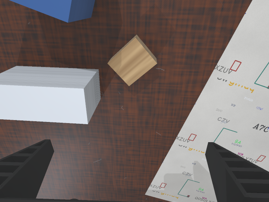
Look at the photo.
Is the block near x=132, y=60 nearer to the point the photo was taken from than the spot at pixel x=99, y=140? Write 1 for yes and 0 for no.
1
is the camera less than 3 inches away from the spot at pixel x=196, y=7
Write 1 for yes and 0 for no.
0
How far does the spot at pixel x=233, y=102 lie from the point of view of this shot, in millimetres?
It's about 188 millimetres away.
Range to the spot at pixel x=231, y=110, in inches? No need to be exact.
Roughly 8 inches.
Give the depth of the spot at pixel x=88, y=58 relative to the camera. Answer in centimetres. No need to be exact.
18 centimetres, roughly.
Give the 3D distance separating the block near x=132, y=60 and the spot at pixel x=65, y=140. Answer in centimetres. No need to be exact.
About 14 centimetres.
